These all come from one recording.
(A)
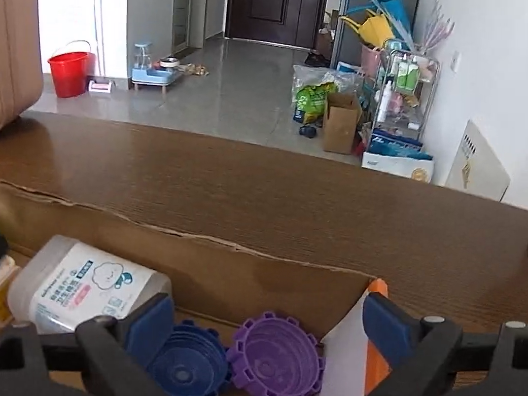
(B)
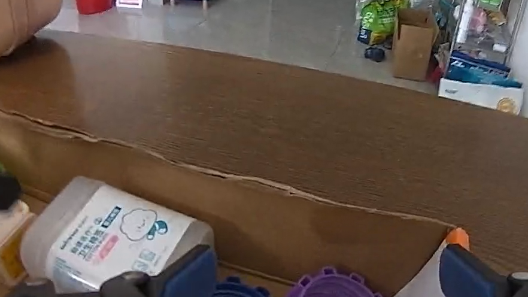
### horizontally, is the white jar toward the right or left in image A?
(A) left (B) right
A

